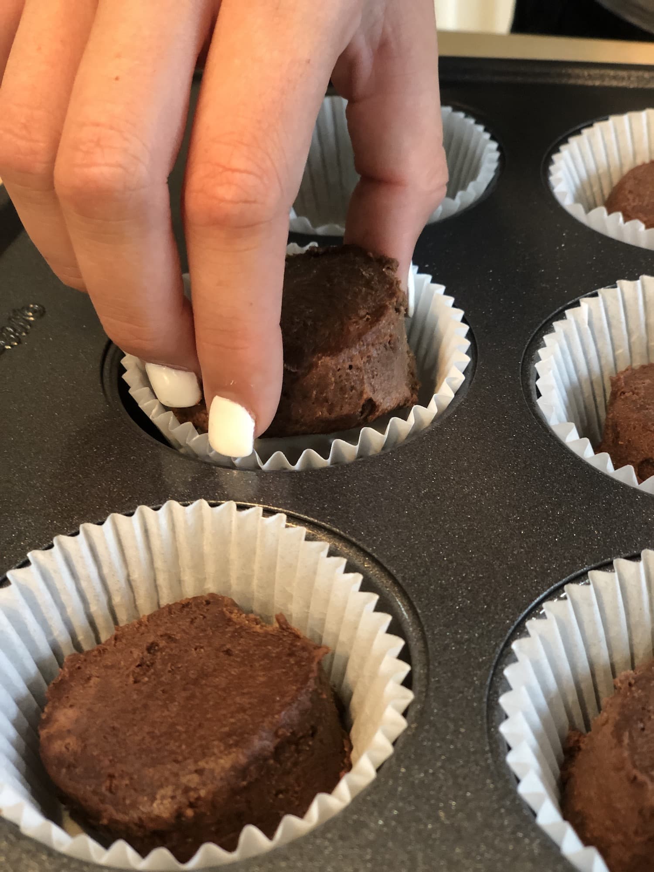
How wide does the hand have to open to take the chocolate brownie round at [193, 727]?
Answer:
Roughly 1.9 inches
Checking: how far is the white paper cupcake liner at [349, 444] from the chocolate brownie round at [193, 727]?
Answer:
Roughly 2.6 inches
